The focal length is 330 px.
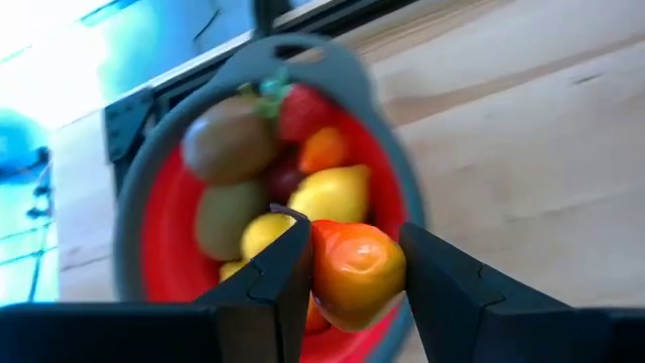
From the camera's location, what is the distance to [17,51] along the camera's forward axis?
1.795m

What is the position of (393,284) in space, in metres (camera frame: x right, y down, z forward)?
(0.019, 0.028, 0.092)

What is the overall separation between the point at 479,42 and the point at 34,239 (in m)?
2.079

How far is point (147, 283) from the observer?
8.63 inches

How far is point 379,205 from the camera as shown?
0.622 feet

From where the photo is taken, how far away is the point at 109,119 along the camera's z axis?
0.318 meters

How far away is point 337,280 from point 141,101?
29.9 centimetres

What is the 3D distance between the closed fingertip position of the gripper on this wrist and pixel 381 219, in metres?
0.082

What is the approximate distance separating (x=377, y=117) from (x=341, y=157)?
38mm

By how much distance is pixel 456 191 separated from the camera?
22.8 centimetres

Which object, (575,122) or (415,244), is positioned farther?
(575,122)

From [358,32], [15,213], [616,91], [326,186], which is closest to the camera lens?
[326,186]

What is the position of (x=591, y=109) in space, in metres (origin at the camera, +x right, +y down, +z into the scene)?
(0.172, -0.049, 0.209)

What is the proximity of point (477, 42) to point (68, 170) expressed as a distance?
16.73 inches

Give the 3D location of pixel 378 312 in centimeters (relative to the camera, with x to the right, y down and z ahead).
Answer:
(1.5, 3.6, 9.3)

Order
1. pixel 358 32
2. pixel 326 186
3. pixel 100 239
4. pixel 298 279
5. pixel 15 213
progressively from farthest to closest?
pixel 15 213, pixel 100 239, pixel 358 32, pixel 326 186, pixel 298 279

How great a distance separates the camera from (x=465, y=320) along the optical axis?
0.210 ft

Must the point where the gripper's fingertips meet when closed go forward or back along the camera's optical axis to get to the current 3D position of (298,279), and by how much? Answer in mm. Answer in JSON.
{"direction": "back", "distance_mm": 30}

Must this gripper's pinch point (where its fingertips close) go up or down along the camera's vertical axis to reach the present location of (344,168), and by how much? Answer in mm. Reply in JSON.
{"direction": "up", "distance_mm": 28}

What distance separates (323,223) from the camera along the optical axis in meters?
0.109

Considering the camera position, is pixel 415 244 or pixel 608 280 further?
pixel 608 280

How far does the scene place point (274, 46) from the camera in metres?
0.197

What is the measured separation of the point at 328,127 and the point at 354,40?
11.7cm

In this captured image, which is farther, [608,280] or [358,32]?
[358,32]

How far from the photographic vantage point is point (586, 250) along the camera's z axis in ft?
0.653

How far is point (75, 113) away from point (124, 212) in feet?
0.771

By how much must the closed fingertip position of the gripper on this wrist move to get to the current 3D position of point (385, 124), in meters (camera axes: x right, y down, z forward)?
(0.021, -0.050, 0.059)
